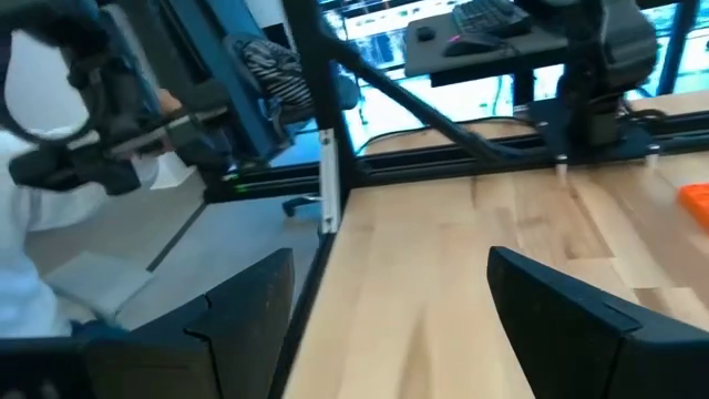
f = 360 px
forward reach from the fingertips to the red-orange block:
260 millimeters.
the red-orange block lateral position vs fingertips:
Right by 344 millimeters.
